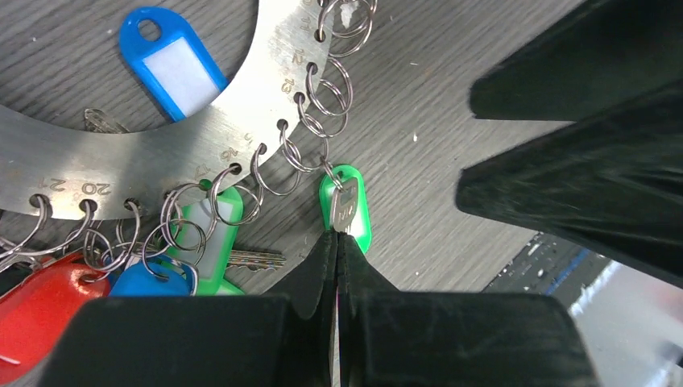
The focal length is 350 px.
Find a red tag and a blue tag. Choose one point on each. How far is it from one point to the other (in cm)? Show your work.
Red tag: at (39, 305), depth ≈ 10.5 cm
Blue tag: at (174, 66), depth ≈ 10.6 cm
Gap in the image plane ≈ 8.4 cm
Depth gap = 10.6 - 10.5 = 0.1 cm
Distance = √(gap in the image plane² + depth gap²) = √(8.4² + 0.1²) = 8.4 cm
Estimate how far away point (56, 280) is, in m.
0.105
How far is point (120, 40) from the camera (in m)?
0.099
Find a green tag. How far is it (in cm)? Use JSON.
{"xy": [345, 171], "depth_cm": 14.8}
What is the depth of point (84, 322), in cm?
3.2
